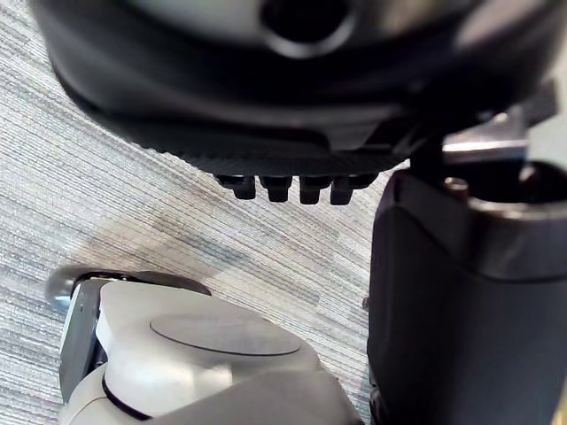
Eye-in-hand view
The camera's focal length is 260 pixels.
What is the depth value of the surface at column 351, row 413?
About 6.4 centimeters from the camera.
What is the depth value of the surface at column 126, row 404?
About 10.7 centimeters from the camera.
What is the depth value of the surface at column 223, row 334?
About 9.8 centimeters from the camera.
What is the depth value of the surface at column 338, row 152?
About 6.1 centimeters from the camera.
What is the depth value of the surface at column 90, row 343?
About 18.2 centimeters from the camera.
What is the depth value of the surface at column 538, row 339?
About 4.0 centimeters from the camera.
